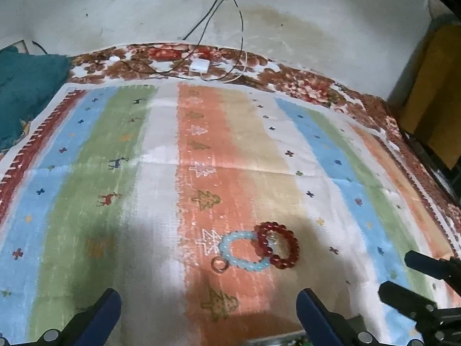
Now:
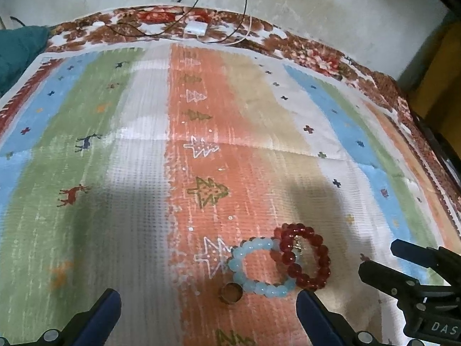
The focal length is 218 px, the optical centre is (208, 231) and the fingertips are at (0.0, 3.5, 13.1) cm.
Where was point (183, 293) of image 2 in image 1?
[187, 263]
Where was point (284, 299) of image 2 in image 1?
[261, 273]
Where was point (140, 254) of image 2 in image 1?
[157, 238]
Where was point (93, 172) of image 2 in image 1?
[123, 184]
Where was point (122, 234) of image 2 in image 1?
[145, 225]
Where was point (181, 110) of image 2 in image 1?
[188, 141]
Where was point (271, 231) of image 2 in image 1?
[252, 227]
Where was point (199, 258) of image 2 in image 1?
[198, 242]
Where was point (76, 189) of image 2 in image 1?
[111, 195]
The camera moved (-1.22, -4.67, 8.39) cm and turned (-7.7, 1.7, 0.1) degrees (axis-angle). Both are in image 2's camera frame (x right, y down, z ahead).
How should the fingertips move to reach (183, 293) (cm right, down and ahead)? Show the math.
Same point in image 1: (187, 263)
Lens distortion: small
Corrected for the turn = (187, 263) rotated by (7.7, -1.7, -0.1) degrees = (181, 234)
Disparity in y = 234 - 293 = -59 px
Pixels from centre = 234 - 231 = 3 px
Depth = (focal length × move down - pixels from centre × move ahead) / disparity = (218 × (-4.67) - 3 × 8.39) / (-59) = (-1018.06 - 25.17) / (-59) = -1043.23 / (-59) = 17.7 cm
Right of the camera = (x - centre x) × depth / focal length = (183 - 208) × 17.7 / 218 = -2.0 cm
Down from the camera = (y - centre y) × depth / focal length = (293 - 231) × 17.7 / 218 = 5.0 cm
From the fingertips = (right, down, depth) - fingertips = (-2.0, 5.0, 17.7) - (0.0, 3.5, 13.1) = (-2.0, 1.5, 4.6) cm
If I closed now, would that point be between the fingertips? no
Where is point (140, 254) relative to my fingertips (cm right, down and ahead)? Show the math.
Same point in image 1: (157, 238)
Lens distortion: small
Corrected for the turn = (157, 238) rotated by (7.7, -1.7, -0.1) degrees = (150, 209)
Disparity in y = 209 - 254 = -45 px
Pixels from centre = 209 - 231 = -22 px
Depth = (focal length × move down - pixels from centre × move ahead) / disparity = (218 × (-4.67) - (-22) × 8.39) / (-45) = (-1018.06 - (-184.58)) / (-45) = -833.48 / (-45) = 18.5 cm
Right of the camera ≈ -6.0 cm
Down from the camera ≈ 2.0 cm
From the fingertips = (right, down, depth) - fingertips = (-6.0, 2.0, 18.5) - (0.0, 3.5, 13.1) = (-6.0, -1.5, 5.4) cm
If I closed now, would that point be between the fingertips? no
